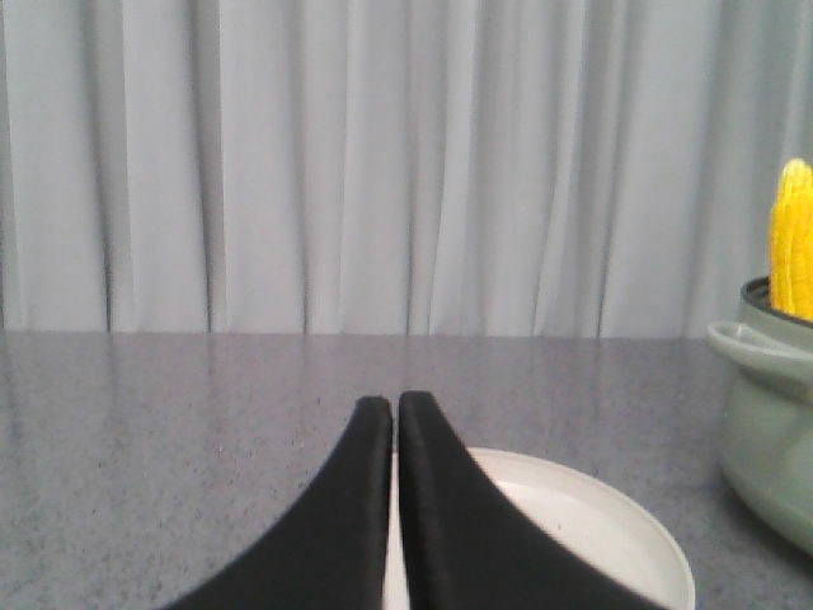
Between saying the corn is on the photo's right and saying it is on the photo's left, which is accurate, the first or the second?
the first
To make the centring error on the corn worse, should the camera be rotated left or right?
left
